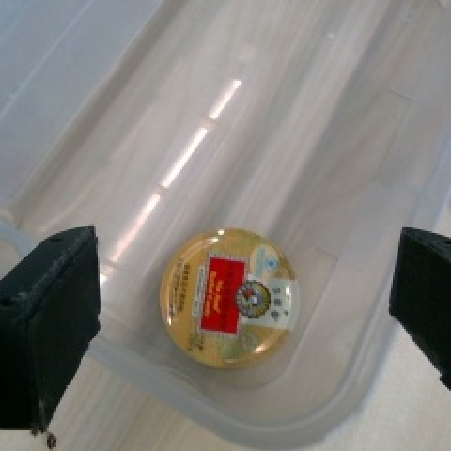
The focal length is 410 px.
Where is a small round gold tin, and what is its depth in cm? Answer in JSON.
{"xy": [232, 294], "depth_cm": 20.1}
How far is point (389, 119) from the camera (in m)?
0.266
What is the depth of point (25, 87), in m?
0.270
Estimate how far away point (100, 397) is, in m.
0.214
